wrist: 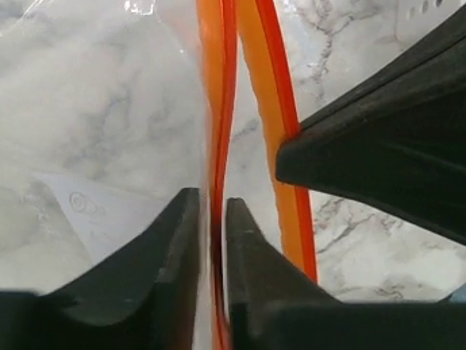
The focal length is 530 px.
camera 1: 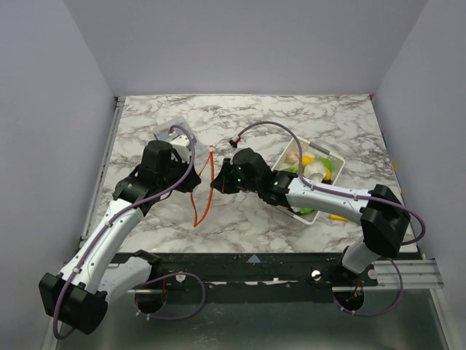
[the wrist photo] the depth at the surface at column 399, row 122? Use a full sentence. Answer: Along the camera's viewing axis, the surface at column 399, row 122 is 14.1 cm out.
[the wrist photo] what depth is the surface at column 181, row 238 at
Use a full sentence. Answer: The depth of the surface at column 181, row 238 is 11.2 cm.
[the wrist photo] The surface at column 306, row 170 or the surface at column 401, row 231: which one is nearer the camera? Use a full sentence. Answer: When the surface at column 306, row 170 and the surface at column 401, row 231 are compared by distance to the camera, the closer is the surface at column 306, row 170.
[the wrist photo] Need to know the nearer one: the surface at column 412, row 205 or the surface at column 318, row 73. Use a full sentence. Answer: For the surface at column 412, row 205 versus the surface at column 318, row 73, closer to the camera is the surface at column 412, row 205.
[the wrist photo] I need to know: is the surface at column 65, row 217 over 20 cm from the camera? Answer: Yes
